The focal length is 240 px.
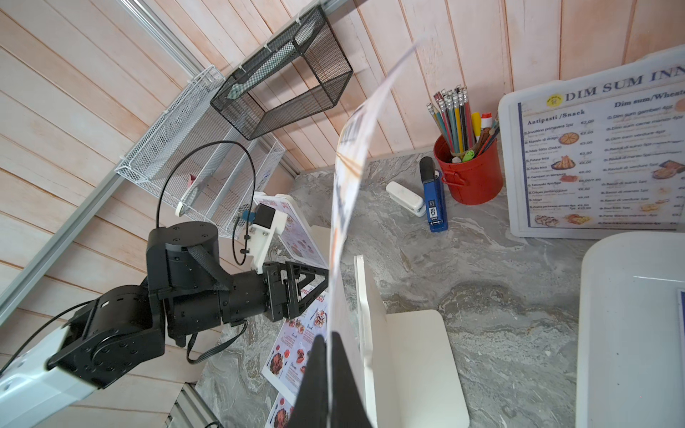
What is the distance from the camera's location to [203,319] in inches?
10.99

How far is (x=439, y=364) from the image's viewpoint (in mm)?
370

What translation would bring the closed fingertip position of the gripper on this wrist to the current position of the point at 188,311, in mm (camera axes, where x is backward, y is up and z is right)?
(-177, -56, -160)

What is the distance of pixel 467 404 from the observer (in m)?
0.330

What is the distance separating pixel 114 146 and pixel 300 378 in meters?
0.691

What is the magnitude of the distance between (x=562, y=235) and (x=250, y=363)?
67.6cm

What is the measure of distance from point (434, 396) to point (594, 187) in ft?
1.124

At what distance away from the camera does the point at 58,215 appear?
53.5 cm

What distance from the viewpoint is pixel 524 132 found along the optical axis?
30.9 cm

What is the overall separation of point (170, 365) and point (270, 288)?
0.603m

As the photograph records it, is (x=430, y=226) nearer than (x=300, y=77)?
Yes

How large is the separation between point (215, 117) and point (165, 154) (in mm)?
172

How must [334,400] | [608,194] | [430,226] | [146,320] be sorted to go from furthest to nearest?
[430,226]
[608,194]
[146,320]
[334,400]

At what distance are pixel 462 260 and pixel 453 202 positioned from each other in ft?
0.407

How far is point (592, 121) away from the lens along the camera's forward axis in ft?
0.886

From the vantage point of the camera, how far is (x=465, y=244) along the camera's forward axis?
1.453ft

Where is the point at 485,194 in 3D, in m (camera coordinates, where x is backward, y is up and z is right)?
(-0.449, 0.029, 0.295)

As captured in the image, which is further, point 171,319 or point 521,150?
point 521,150

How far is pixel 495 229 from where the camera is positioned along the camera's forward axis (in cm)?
42.7

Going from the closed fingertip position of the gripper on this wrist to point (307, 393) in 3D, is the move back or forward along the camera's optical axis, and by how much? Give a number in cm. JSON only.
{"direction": "back", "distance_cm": 3.0}

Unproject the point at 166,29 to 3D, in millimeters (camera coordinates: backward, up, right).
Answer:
(-665, 473, -452)

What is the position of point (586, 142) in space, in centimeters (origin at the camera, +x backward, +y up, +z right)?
(-28.3, 7.6, 30.6)

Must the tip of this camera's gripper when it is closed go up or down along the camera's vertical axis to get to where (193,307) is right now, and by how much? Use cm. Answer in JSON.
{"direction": "down", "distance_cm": 5.2}

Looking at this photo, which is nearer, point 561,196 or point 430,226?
point 561,196

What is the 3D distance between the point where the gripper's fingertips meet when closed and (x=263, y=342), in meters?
0.599

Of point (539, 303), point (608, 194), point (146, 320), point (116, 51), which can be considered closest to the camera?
point (146, 320)

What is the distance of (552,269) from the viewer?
0.352m
